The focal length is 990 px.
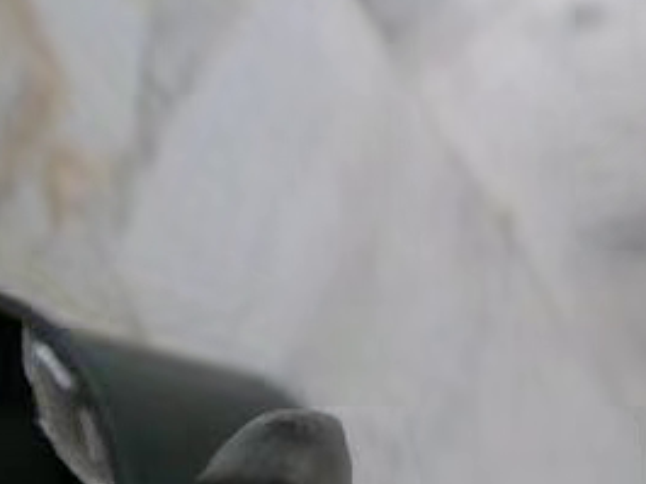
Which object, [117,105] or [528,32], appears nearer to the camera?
[528,32]

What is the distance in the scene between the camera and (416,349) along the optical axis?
708 mm

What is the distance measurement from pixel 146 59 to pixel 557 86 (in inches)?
14.34

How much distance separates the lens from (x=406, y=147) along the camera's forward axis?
730 mm

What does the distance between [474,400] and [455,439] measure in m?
0.032

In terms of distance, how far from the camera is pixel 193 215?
829mm

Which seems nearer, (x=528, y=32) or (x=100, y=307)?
(x=528, y=32)

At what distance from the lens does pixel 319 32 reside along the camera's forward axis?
783mm

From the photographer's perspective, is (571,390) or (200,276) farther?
(200,276)

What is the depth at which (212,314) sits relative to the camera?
0.804 m

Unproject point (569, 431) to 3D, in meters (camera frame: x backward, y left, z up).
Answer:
(-0.642, -0.166, -0.127)

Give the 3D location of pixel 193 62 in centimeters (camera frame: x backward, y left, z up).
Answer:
(-84.4, 10.5, 14.5)

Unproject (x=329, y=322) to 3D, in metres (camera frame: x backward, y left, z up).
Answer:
(-0.747, -0.005, -0.062)

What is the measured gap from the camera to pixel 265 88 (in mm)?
803

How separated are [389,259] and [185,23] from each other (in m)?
0.279

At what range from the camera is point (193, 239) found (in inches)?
32.52

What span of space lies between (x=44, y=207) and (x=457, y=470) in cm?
45.1

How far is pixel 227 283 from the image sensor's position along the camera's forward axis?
80.0 centimetres

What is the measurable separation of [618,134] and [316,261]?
24.4cm

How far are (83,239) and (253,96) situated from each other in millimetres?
206

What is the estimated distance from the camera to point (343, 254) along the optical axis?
0.748 metres
